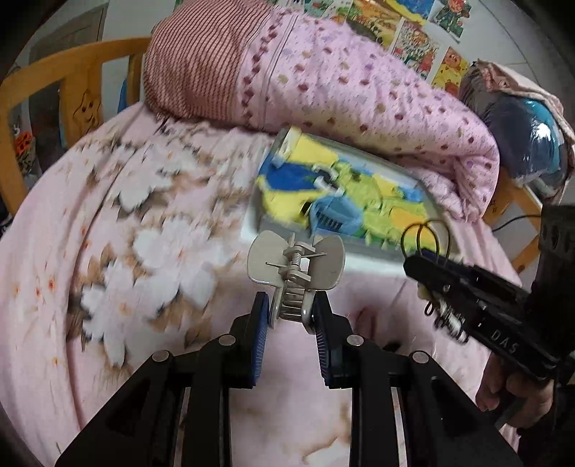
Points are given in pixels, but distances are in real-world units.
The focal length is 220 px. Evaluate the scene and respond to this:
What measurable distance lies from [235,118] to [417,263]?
0.42 m

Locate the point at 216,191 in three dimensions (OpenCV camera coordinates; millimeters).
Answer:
(-101, -71, 291)

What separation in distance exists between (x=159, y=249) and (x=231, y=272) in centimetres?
8.4

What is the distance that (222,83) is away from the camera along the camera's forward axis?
0.32 metres

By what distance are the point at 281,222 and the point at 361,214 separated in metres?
0.11

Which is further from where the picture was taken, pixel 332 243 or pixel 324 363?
pixel 332 243

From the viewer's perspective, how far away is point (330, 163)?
41.5 centimetres

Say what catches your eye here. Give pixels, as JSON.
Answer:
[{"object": "pink bedsheet", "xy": [64, 251]}]

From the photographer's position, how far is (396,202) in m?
0.40

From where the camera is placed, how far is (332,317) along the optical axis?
0.10 meters

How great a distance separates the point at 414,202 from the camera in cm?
42.6

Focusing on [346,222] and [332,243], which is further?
[346,222]

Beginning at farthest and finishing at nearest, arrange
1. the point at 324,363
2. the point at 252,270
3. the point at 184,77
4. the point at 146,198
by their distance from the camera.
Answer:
1. the point at 184,77
2. the point at 146,198
3. the point at 252,270
4. the point at 324,363

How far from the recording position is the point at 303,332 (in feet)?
0.65

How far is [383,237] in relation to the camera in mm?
322

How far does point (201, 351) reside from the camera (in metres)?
0.07

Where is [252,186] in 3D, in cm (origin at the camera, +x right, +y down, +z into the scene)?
(-5.4, -8.3, 32.3)

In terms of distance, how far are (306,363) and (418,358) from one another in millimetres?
138
